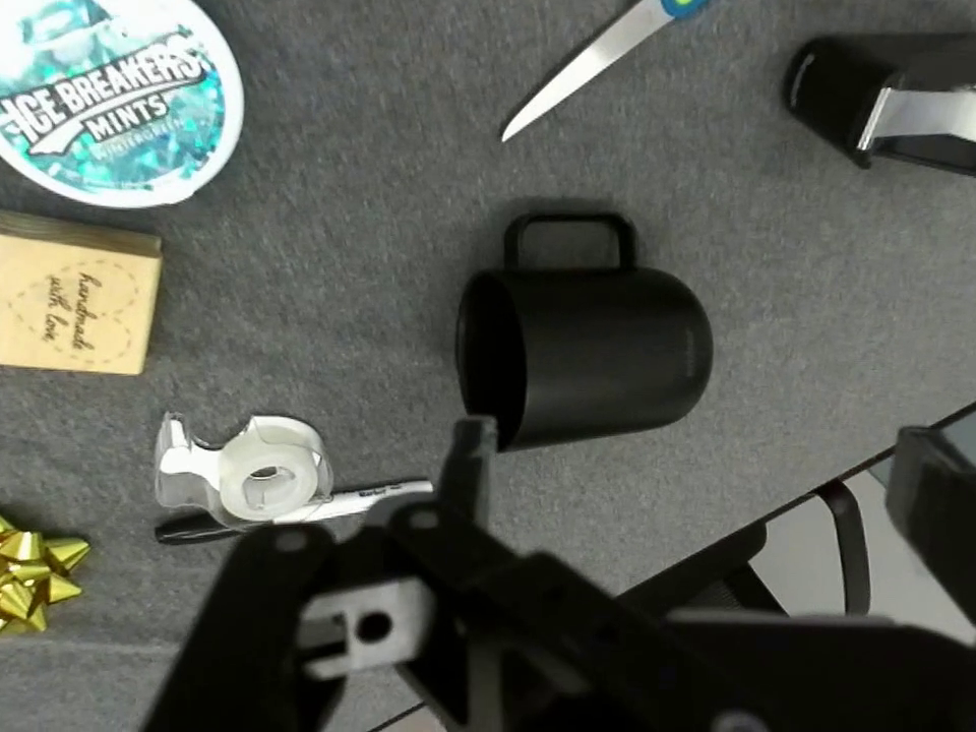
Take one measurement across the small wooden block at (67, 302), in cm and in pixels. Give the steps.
Actual span ≈ 5.5 cm
Opposite edges: (58, 370), (78, 224)
Span in pixels = √((78 - 58)² + (370 - 224)²) = 147 px
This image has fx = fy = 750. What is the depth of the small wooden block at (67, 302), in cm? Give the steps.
Depth = focal length × actual span / span in pixels = 750 × 5.5 / 147 = 28.1 cm
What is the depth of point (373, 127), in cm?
29.9
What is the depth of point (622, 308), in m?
0.326
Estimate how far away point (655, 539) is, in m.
0.570
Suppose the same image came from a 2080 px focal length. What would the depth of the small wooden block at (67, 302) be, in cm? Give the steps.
Depth = focal length × actual span / span in pixels = 2080 × 5.5 / 147 = 77.8 cm
